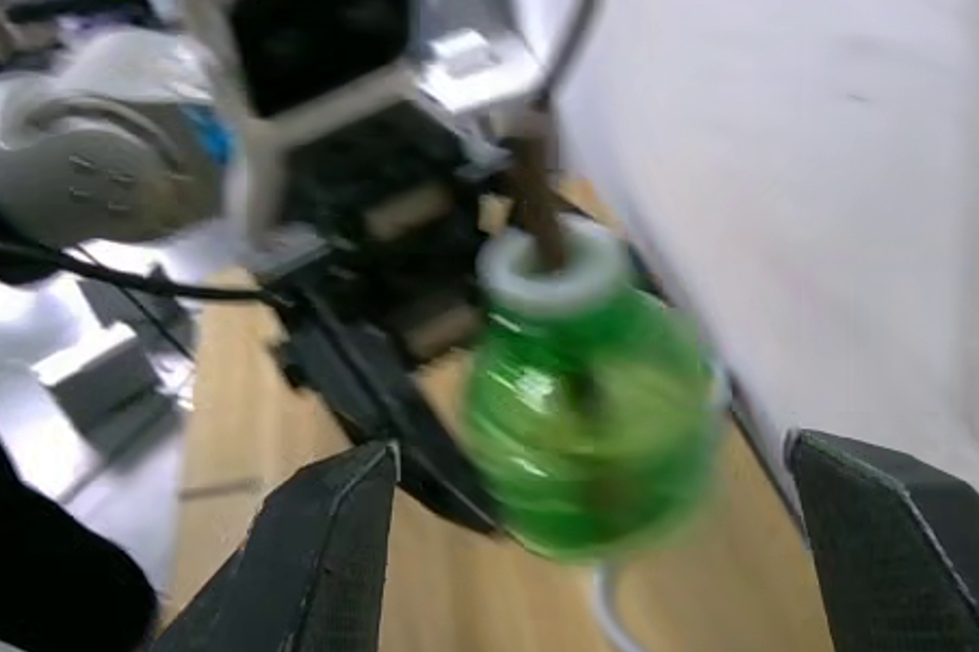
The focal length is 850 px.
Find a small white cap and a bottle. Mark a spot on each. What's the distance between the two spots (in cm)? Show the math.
Small white cap: at (594, 274), depth ~ 12.3 cm
Bottle: at (594, 386), depth ~ 12.7 cm
Offset in the image plane ~ 1.6 cm
Depth offset = 12.7 - 12.3 = 0.4 cm
Straight-line distance = sqrt(offset in the image plane**2 + depth offset**2) = sqrt(1.6**2 + 0.4**2) = 1.6 cm
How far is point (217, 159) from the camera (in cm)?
26.7
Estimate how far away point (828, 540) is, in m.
0.10
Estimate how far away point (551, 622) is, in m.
0.39
